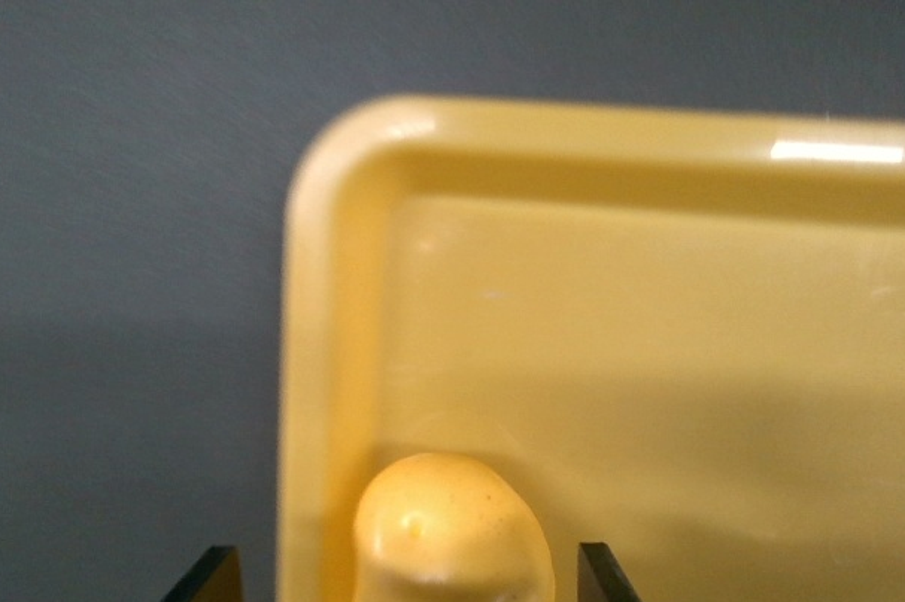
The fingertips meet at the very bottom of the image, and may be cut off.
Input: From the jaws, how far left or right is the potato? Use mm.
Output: right: 12 millimetres
